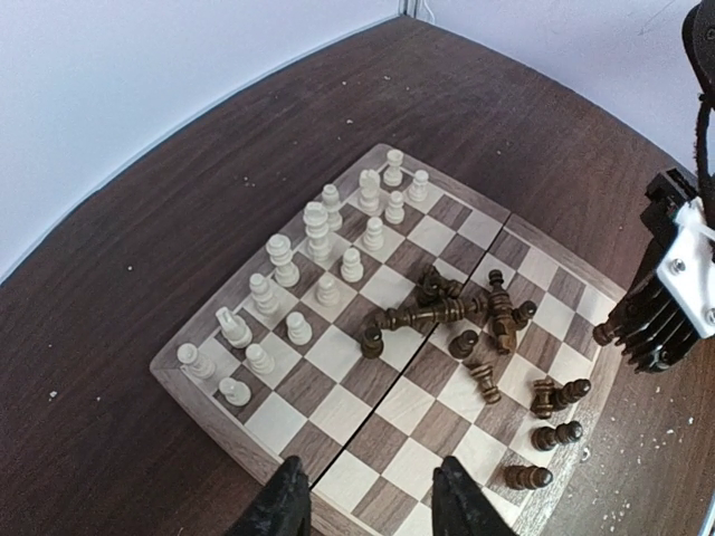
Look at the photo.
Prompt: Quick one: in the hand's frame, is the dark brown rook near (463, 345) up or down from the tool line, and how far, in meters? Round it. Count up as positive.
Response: -0.05

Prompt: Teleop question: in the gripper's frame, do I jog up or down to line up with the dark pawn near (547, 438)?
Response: down

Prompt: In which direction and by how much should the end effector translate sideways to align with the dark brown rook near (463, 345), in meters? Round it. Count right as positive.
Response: 0.06

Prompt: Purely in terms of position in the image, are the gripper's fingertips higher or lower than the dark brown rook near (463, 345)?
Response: lower

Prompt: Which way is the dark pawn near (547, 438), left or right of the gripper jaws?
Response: right

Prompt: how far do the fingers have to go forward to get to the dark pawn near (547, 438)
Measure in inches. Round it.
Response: 3

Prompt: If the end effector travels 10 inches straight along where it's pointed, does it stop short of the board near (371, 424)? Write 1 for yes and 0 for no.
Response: 0

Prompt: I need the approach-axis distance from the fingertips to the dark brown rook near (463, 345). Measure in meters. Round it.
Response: 0.13

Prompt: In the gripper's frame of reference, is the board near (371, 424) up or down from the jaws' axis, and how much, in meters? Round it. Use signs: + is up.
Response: -0.09

